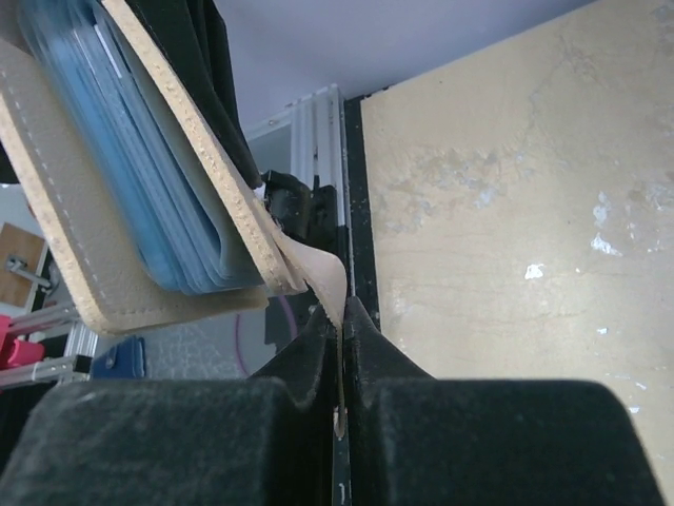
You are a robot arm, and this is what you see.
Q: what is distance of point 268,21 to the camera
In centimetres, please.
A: 57.0 cm
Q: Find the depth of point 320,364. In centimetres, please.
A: 8.6 cm
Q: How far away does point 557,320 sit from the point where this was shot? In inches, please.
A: 16.2 in
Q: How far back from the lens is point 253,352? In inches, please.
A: 22.3 in
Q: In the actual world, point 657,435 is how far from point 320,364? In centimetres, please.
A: 39.5 cm
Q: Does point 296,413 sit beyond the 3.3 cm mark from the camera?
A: yes
